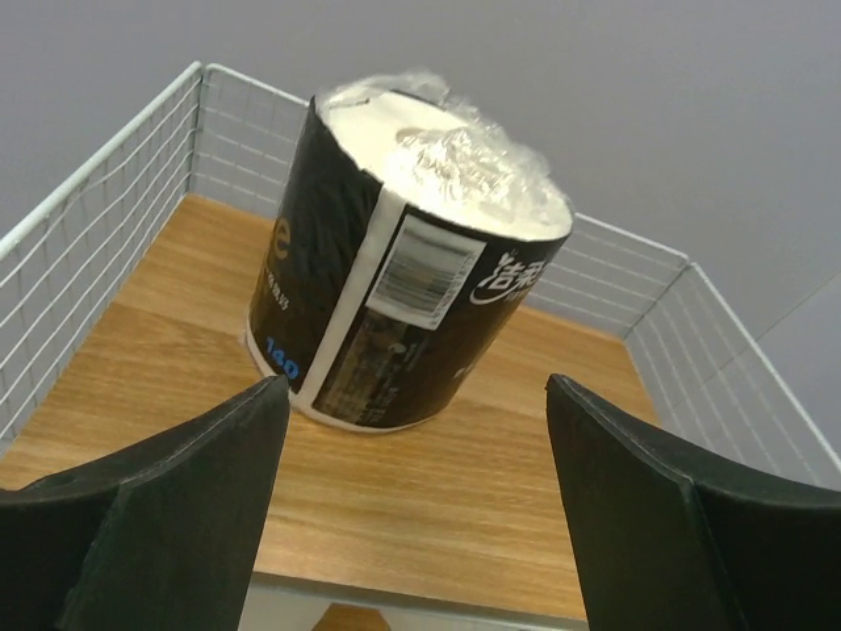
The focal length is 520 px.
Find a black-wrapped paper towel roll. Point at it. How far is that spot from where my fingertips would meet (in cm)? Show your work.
Where the fingertips would meet: at (416, 387), depth ≈ 14.9 cm
Black-wrapped paper towel roll: at (418, 224), depth ≈ 14.8 cm
Ahead = object depth - fingertip depth = 14.8 - 14.9 = -0.1 cm
Right of the fingertips ≈ 0.1 cm
Down from the fingertips ≈ -4.7 cm
Distance = √(ahead² + right² + down²) = √((-0.1)² + 0.1² + (-4.7)²) = 4.7 cm
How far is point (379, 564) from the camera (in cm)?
17.3
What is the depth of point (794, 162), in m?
0.335
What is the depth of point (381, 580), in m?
0.170
